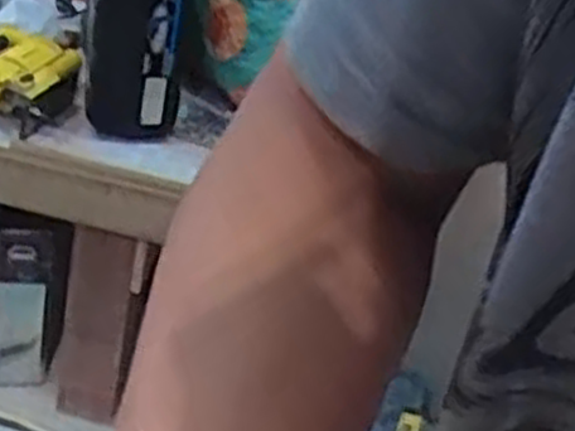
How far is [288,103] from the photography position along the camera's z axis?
34.3cm

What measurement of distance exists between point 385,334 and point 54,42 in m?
1.367

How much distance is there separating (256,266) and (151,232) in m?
1.150

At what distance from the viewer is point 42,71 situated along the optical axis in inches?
57.15

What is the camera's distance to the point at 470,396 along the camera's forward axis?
337 mm

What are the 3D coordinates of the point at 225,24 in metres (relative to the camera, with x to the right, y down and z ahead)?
(-0.092, -0.284, 1.433)

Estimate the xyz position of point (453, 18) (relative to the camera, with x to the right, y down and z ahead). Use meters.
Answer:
(0.048, -0.058, 0.289)

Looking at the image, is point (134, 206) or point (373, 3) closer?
point (373, 3)

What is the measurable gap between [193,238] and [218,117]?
1.171 metres

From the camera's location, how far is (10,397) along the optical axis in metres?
1.695

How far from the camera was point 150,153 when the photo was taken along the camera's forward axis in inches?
55.20

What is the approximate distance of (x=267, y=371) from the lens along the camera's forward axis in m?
0.290

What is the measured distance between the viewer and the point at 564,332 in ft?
1.025

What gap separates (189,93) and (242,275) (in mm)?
1183

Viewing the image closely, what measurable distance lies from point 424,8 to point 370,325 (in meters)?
0.101

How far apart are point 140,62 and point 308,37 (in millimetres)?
1070

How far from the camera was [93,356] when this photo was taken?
1.575m

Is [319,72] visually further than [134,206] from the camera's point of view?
No

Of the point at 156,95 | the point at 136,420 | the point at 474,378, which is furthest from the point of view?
the point at 156,95

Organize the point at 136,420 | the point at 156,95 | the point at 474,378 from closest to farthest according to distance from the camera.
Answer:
the point at 136,420 → the point at 474,378 → the point at 156,95

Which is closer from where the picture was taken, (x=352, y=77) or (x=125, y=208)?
(x=352, y=77)

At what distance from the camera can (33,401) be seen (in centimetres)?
171.8

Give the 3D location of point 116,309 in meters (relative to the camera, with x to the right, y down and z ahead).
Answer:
(-0.267, 0.147, 1.513)
